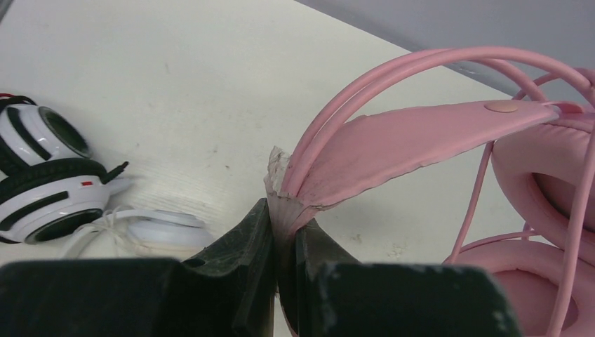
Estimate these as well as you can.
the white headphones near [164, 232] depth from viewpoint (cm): 30.5
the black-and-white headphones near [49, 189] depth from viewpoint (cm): 26.6
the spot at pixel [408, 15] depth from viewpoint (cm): 48.5
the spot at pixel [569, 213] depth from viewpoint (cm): 16.8
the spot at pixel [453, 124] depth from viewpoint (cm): 11.8
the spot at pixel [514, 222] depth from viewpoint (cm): 53.3
